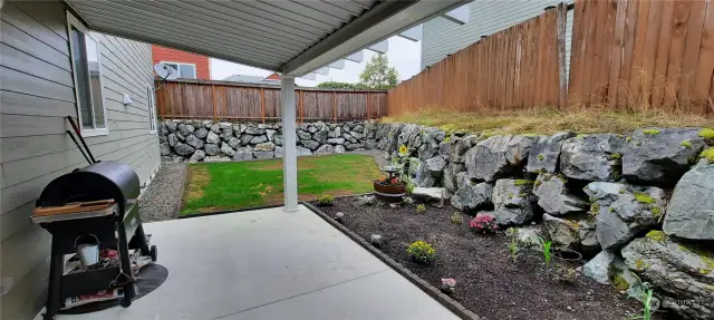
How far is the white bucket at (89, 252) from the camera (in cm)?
199.9
